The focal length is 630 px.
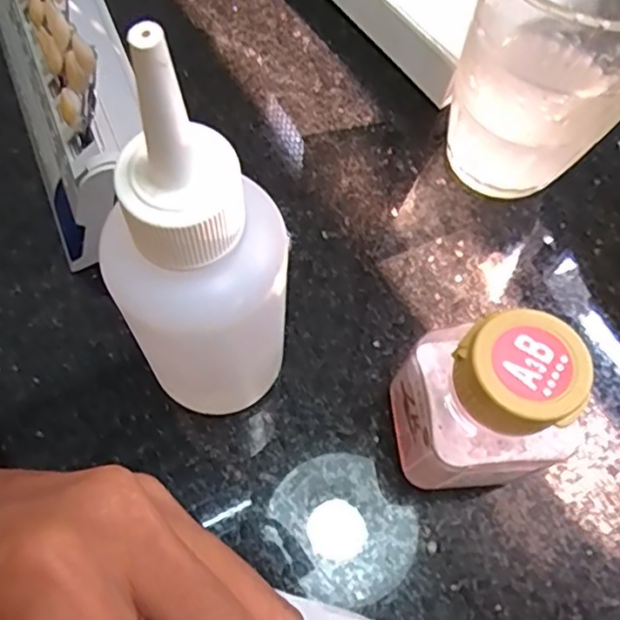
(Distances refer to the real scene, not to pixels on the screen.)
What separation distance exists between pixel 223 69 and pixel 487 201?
0.13m

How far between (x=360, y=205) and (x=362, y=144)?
31mm

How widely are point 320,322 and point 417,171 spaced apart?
8.0 cm

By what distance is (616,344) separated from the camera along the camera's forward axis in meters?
0.24

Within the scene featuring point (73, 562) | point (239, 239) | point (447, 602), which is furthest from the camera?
point (447, 602)

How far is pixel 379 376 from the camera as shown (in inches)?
9.16

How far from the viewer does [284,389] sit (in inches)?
8.95

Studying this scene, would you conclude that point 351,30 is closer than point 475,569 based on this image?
No

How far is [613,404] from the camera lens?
9.23 inches

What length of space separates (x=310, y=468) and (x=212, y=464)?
34 millimetres

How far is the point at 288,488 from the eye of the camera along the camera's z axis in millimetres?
214

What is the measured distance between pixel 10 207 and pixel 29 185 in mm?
12

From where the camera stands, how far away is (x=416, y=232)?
258mm

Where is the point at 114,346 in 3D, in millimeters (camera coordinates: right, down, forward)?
(-74, 14, 229)

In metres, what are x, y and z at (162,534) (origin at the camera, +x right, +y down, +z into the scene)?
(-0.033, 0.050, 0.137)

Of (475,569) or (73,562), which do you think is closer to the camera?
(73,562)

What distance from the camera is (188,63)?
286 millimetres

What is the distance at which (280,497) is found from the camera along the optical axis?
21.3 cm

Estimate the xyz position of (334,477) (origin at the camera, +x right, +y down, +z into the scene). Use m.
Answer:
(0.007, 0.057, 0.216)

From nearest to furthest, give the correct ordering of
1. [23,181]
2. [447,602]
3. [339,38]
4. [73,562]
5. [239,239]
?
[73,562] < [239,239] < [447,602] < [23,181] < [339,38]

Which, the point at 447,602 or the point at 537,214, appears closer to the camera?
the point at 447,602

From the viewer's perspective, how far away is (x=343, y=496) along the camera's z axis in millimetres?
214

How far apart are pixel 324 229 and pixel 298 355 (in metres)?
0.06
